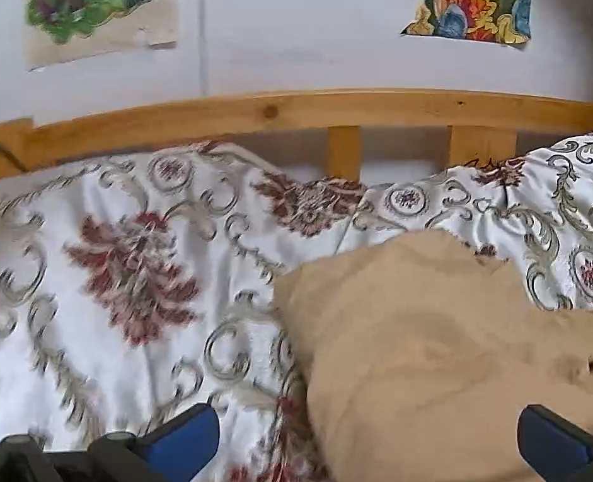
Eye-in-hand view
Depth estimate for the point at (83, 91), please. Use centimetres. Close to 68.4 cm.
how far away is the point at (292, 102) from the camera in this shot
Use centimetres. 66.2 cm or so.
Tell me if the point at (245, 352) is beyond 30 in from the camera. no
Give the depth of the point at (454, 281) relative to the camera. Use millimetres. Depth: 429 mm.
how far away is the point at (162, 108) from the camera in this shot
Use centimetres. The point at (162, 108) sits about 65.1 cm away.
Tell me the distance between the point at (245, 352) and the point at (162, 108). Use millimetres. Somewhere around 400 mm.
